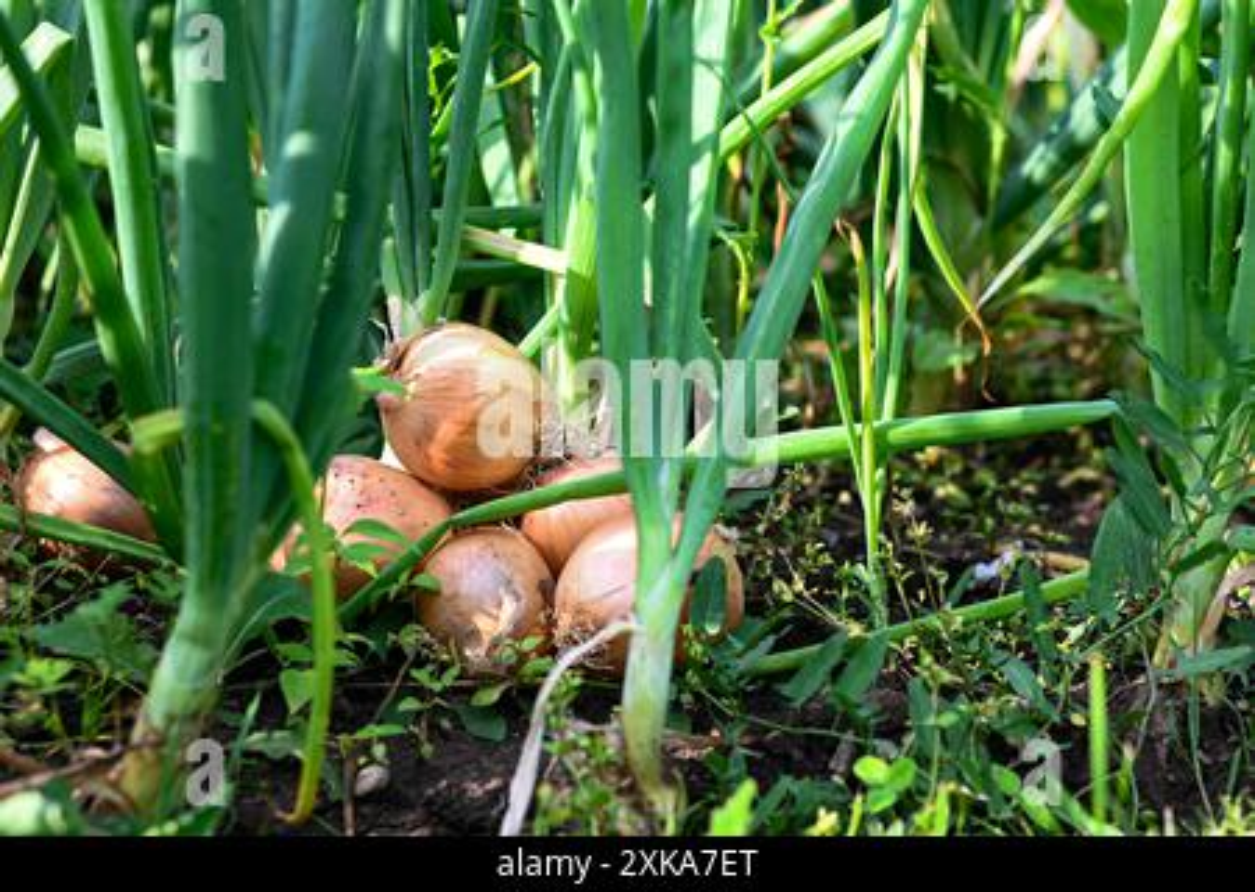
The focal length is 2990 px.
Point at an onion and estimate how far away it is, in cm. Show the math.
Position in the image: (614, 589)
Opposite edges: (553, 600), (740, 570)
Size in the image = sqrt((740 - 553)**2 + (600 - 570)**2) = 189 px
Actual size ~ 7.5 cm
Depth = focal length * actual size / size in the image = 2990 * 7.5 / 189 = 118.7 cm
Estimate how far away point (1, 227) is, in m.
1.273
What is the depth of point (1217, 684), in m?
1.196
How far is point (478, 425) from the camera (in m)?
1.233
